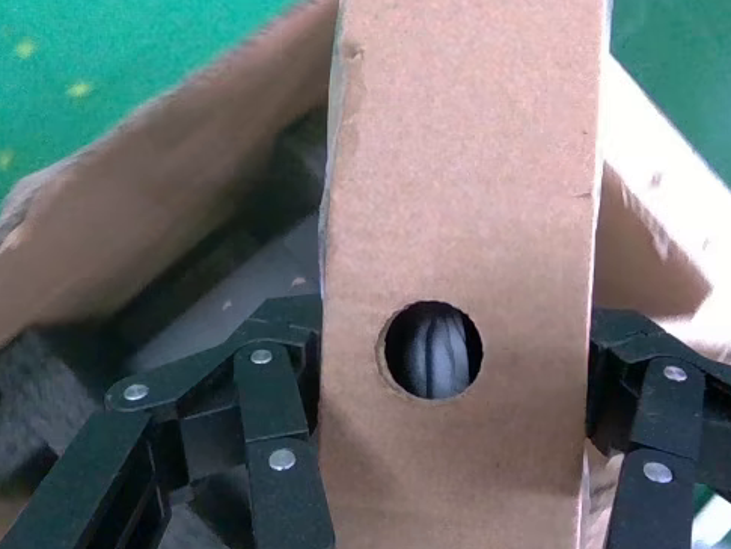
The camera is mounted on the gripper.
Q: what depth is the spot at pixel <249, 15> at
A: roughly 54.7 centimeters
Q: What's the distance from my viewpoint to the spot at pixel <80, 71>?
A: roughly 53.4 centimeters
Q: the depth at the spot at pixel <645, 0>?
A: roughly 59.3 centimeters
